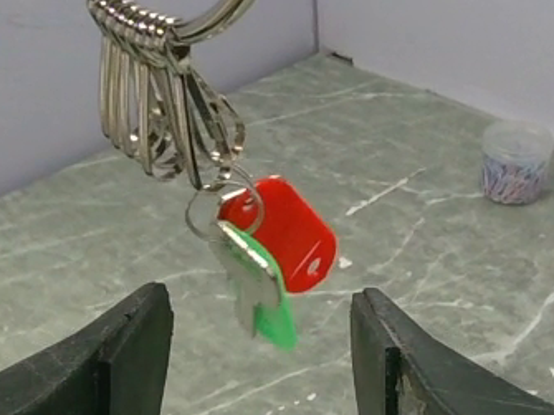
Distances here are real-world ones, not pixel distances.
spatial distance pixel (344, 362) to pixel (184, 323): 12.9 cm
relative depth pixel (258, 131) wrt pixel (184, 323): 22.5 cm
pixel (344, 362)/pixel (453, 382) farther from lens: pixel (344, 362)
pixel (315, 28) to pixel (362, 174) dist: 34.2 cm
pixel (362, 174) observed depth: 63.8 cm
more distant: pixel (315, 28) or pixel (414, 288): pixel (315, 28)
